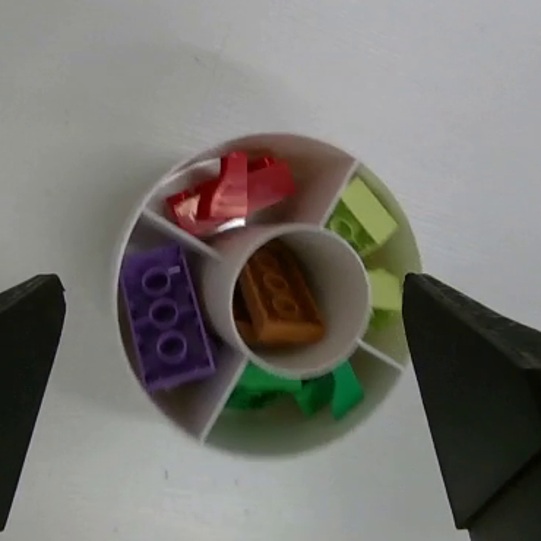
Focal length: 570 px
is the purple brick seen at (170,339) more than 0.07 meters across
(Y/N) N
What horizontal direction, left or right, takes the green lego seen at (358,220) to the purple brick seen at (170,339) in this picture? left
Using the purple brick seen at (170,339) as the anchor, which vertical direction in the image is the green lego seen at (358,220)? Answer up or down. up
